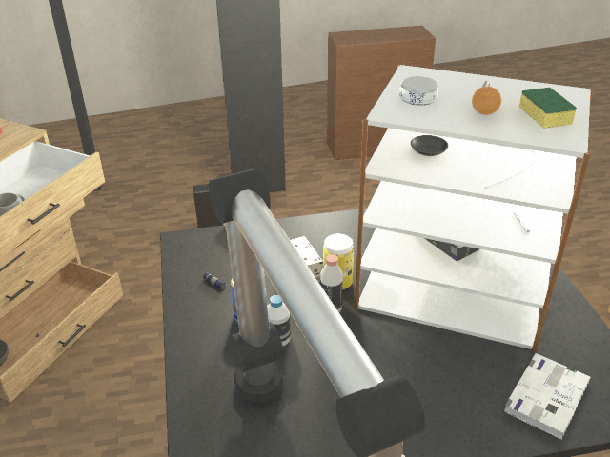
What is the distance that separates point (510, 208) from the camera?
1615 millimetres

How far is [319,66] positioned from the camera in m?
4.68

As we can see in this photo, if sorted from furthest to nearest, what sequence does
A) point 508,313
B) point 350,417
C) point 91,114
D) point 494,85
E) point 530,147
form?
point 91,114, point 508,313, point 494,85, point 530,147, point 350,417

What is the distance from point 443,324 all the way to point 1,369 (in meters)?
1.77

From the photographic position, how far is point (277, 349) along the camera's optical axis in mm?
1442

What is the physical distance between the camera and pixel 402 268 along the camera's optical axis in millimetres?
1644

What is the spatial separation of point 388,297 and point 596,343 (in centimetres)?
51.6

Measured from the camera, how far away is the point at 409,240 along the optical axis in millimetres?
1738

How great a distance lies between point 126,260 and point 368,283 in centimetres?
165.9

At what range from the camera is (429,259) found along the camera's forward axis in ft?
5.49

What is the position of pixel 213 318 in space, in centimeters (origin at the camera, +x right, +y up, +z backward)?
(-23.5, -23.1, -171.6)

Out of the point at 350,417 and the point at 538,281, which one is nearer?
the point at 350,417

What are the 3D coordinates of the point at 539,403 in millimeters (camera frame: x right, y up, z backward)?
(512, -381, -1460)

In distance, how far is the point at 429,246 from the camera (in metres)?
1.72

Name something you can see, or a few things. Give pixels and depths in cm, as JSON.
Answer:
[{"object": "bottle", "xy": [333, 281], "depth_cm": 165.6}, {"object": "bowl", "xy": [429, 145], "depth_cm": 159.4}]

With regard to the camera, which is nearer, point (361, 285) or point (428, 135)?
point (428, 135)

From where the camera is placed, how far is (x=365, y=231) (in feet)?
6.60

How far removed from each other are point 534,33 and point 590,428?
431.3 cm
